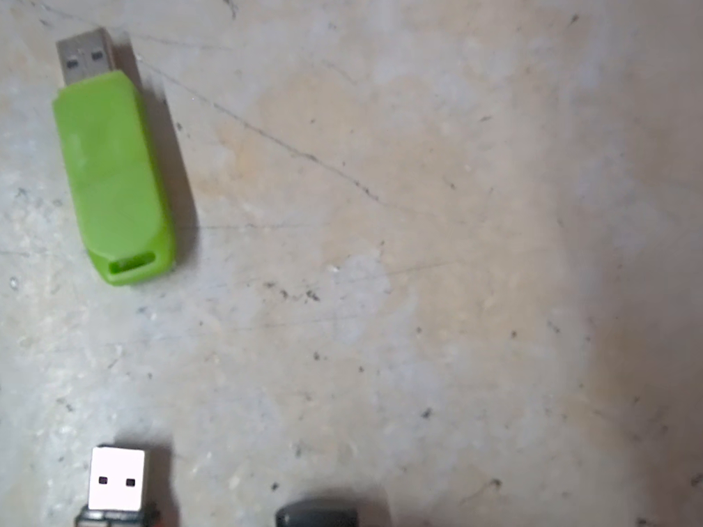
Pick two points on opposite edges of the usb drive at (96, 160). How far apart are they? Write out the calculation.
Actual span ~ 2.0 cm
Endpoints: (65, 168), (153, 147)
Span in the image = sqrt((153 - 65)**2 + (168 - 147)**2) = 90 px
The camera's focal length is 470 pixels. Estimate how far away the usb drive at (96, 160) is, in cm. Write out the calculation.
Distance from the camera = focal length * actual span / span in the image = 470 * 2.0 / 90 = 10.4 cm
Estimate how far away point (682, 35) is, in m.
0.112
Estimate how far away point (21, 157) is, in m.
0.114
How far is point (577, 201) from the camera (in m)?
0.110
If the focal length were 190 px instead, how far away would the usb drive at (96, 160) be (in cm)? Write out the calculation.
Distance from the camera = focal length * actual span / span in the image = 190 * 2.0 / 90 = 4.2 cm
